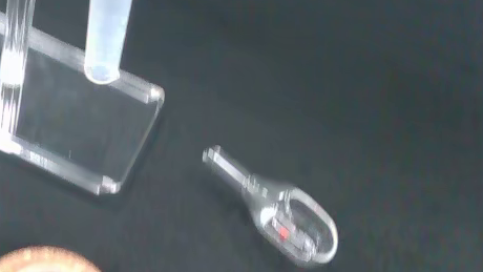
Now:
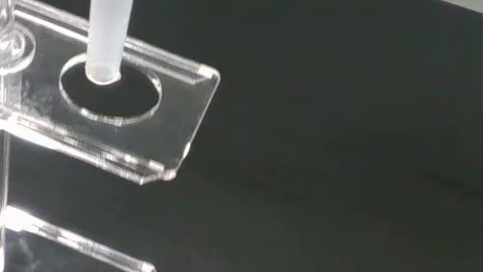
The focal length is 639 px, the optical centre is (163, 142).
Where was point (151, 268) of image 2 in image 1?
[159, 93]
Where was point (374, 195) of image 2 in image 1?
[366, 56]
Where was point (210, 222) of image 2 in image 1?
[215, 62]
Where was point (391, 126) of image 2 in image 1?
[387, 0]
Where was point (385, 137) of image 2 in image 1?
[381, 8]
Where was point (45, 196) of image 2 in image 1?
[61, 24]
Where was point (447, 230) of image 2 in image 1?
[431, 92]
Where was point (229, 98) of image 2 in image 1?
out of view
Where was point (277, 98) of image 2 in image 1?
out of view
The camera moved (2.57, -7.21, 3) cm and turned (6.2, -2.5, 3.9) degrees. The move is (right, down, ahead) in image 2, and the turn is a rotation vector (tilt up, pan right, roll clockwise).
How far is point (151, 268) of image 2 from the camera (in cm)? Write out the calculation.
Match in image 1: (159, 93)
Lens distortion: small
With the camera's turn undone = (159, 93) rotated by (-6.2, 2.5, -3.9) degrees = (186, 162)
Shift in y = 162 - 268 = -106 px
Pixels from centre = 162 - 142 = 20 px
Depth = (focal length * move down - pixels from centre * move ahead) / shift = (639 * (-7.21) - 20 * 3) / (-106) = (-4607.19 - 60) / (-106) = -4667.19 / (-106) = 44.0 cm
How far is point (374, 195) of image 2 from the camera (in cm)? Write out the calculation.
Match in image 1: (366, 56)
Lens distortion: small
With the camera's turn undone = (366, 56) rotated by (-6.2, 2.5, -3.9) degrees = (391, 110)
Shift in y = 110 - 195 = -85 px
Pixels from centre = 110 - 142 = -32 px
Depth = (focal length * move down - pixels from centre * move ahead) / shift = (639 * (-7.21) - (-32) * 3) / (-85) = (-4607.19 - (-96)) / (-85) = -4511.19 / (-85) = 53.1 cm
